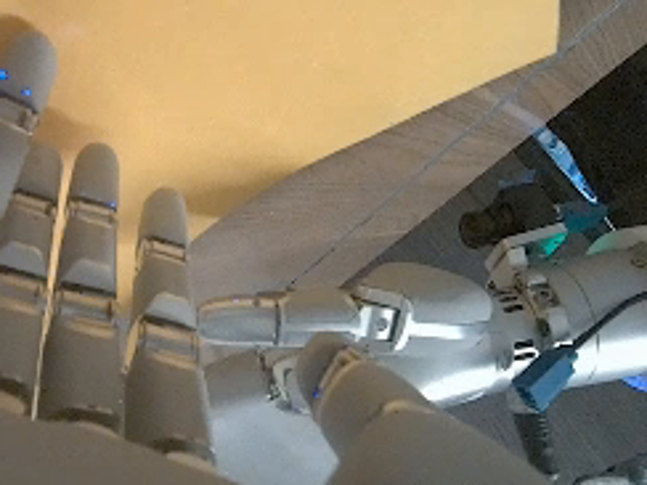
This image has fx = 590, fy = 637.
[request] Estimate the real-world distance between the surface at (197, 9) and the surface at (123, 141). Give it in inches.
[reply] 1.8in
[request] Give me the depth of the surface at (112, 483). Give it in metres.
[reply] 0.064m
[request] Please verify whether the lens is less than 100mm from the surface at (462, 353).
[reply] no
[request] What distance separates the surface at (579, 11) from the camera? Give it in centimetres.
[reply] 49.8cm
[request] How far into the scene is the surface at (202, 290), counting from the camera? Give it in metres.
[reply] 0.460m
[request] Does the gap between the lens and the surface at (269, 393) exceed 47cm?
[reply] no
